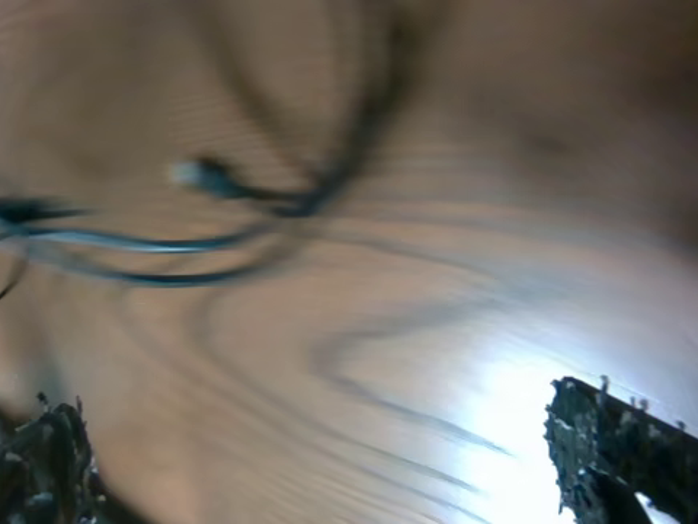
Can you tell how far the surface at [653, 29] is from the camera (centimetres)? Around 13.3 cm
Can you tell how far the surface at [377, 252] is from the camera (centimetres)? Around 19.2 cm
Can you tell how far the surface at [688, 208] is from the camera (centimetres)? Around 13.3 cm
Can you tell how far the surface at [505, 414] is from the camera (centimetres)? Around 17.0 cm
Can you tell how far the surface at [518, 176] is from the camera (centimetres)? Around 15.7 cm
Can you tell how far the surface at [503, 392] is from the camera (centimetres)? Around 16.9 cm
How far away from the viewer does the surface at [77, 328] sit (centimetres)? Around 37.1 cm
